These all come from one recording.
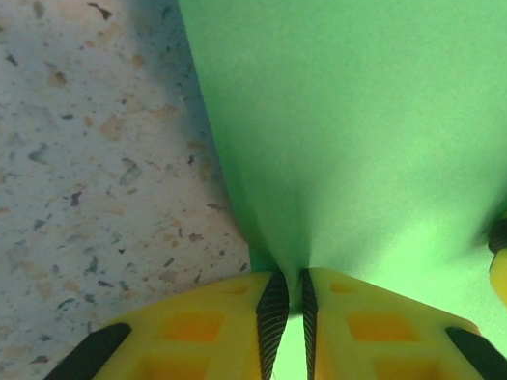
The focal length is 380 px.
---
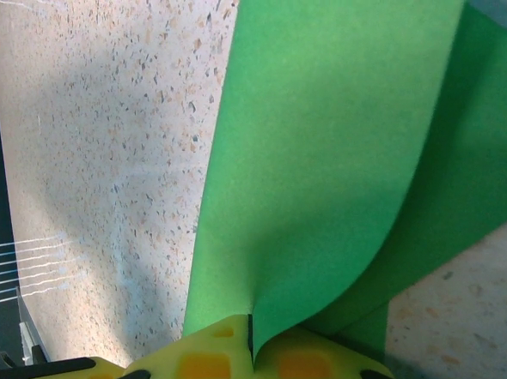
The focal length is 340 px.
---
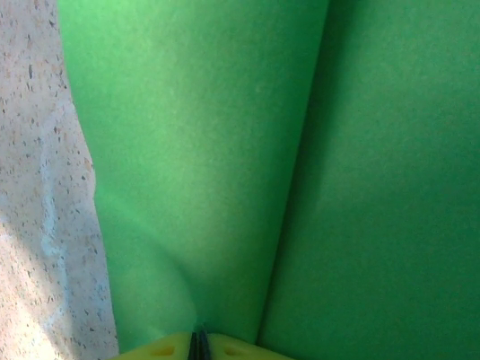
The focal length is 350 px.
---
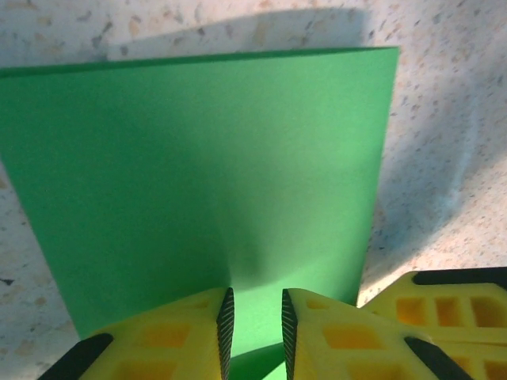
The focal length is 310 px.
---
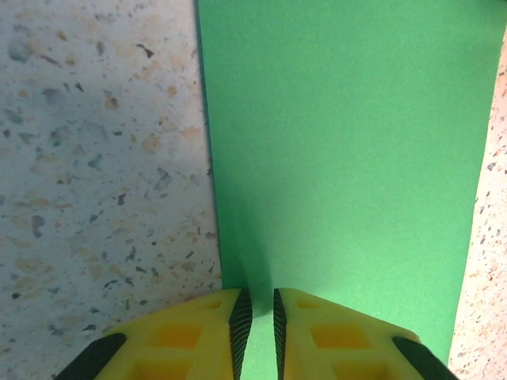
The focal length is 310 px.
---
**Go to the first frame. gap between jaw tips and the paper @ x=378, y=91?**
approximately 0.052 metres

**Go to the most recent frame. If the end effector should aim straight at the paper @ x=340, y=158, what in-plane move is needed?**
0.023 metres right; 0.041 metres up

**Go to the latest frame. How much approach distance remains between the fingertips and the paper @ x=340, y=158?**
approximately 0.015 metres

